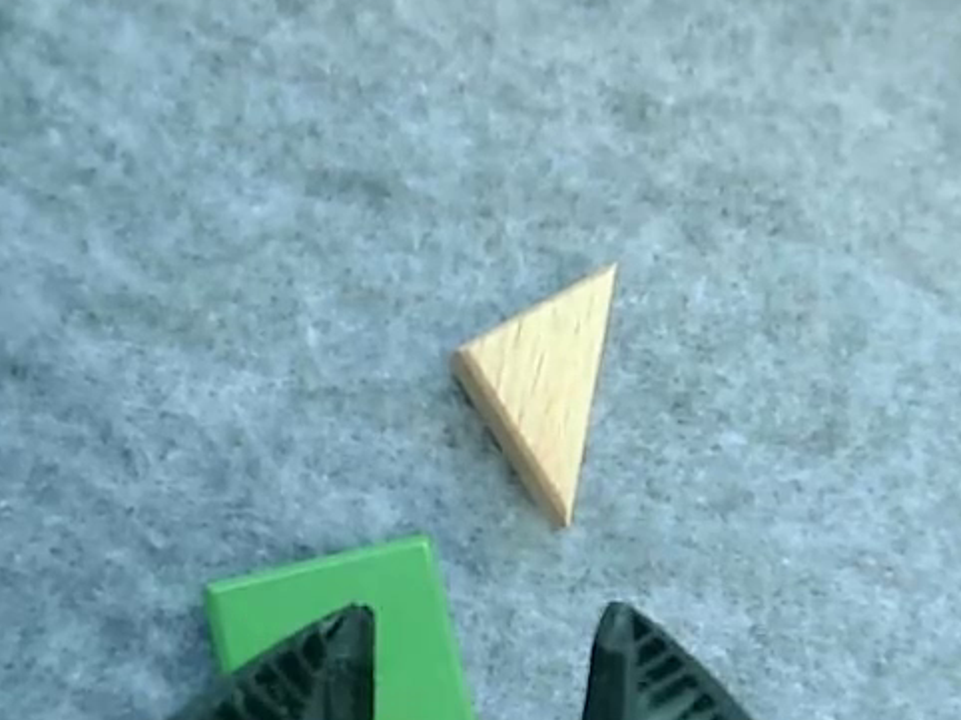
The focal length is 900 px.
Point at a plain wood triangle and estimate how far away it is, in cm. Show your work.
Location: (529, 373)
Opposite edges: (455, 371), (592, 397)
Size in pixels = √((592 - 455)² + (397 - 371)²) = 139 px
Actual size ≈ 2.3 cm
Distance = focal length · actual size / size in pixels = 900 · 2.3 / 139 = 14.9 cm
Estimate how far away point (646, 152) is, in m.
0.175
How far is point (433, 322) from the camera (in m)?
0.158
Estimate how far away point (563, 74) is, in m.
0.175
